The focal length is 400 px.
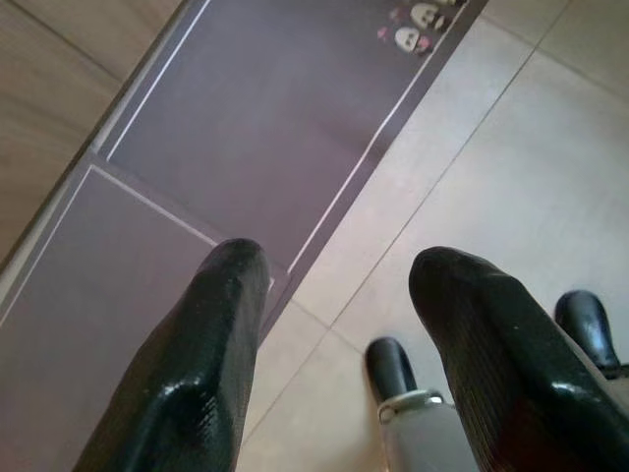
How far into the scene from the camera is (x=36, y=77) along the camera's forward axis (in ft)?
1.833

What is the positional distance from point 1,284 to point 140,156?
0.373m

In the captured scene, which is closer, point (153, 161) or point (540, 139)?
point (540, 139)

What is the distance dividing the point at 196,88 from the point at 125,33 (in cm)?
13.3

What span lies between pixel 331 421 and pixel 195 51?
685mm

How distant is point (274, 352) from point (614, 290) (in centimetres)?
54.3

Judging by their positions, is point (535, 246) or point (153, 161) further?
point (153, 161)

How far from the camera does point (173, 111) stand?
2.364 feet

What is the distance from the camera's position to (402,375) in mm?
606

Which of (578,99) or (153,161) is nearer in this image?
(578,99)

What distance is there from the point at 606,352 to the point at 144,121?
2.735 feet

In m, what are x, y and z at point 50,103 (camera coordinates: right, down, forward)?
(-0.407, -0.199, 0.605)

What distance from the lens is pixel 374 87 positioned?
669 millimetres

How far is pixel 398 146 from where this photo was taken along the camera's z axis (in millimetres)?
661

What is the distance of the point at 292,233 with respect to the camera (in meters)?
0.675

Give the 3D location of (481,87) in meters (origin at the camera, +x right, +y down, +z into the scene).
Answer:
(0.266, -0.241, 0.650)

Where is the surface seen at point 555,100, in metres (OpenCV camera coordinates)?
(0.379, -0.214, 0.634)

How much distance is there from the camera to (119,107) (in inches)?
28.87

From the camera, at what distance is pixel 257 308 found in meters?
0.086

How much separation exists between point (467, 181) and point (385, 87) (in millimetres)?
206

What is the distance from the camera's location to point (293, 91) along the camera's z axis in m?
0.687
